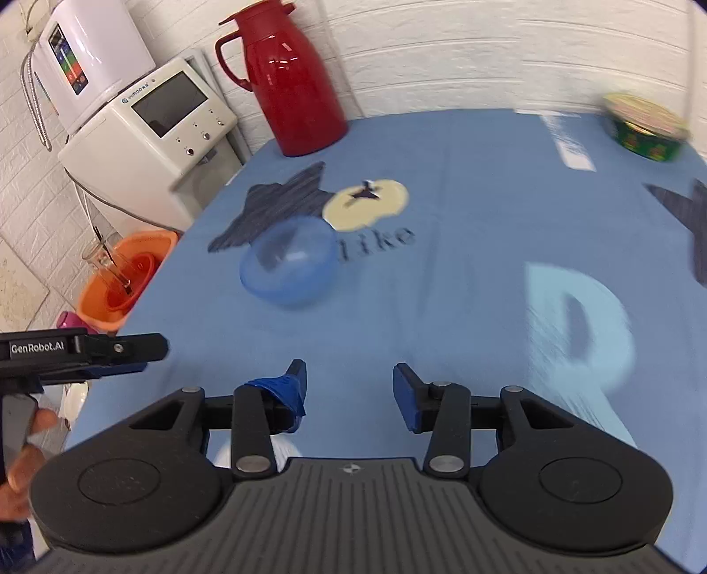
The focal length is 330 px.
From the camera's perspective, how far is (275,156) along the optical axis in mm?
586

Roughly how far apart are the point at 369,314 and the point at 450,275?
0.081 m

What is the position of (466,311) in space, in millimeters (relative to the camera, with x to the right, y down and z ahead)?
(93, 20, 259)

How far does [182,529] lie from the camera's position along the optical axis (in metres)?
0.036

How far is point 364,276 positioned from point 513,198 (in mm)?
189

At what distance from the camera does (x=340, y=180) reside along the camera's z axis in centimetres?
44.8

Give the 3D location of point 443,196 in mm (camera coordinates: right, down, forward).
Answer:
(104, -106, 362)

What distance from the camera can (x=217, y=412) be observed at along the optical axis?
8.5 cm

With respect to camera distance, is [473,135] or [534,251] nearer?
[534,251]

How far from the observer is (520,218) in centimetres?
30.4

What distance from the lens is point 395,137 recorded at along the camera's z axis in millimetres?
492

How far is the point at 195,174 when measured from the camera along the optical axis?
0.627 metres

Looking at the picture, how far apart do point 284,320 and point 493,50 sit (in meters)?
0.524

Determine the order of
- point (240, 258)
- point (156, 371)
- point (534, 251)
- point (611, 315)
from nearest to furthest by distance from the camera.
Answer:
point (611, 315) → point (534, 251) → point (156, 371) → point (240, 258)

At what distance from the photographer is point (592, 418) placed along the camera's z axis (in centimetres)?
17.1

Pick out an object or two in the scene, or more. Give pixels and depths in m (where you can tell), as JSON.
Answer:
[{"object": "orange basin", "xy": [128, 274], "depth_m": 0.678}, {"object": "white appliance", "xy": [150, 133], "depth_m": 0.476}, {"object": "green patterned bowl", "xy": [648, 128]}, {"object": "red thermos jug", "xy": [292, 80], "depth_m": 0.462}]

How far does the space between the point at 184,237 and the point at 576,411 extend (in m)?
0.564

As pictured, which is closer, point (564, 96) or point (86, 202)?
point (564, 96)
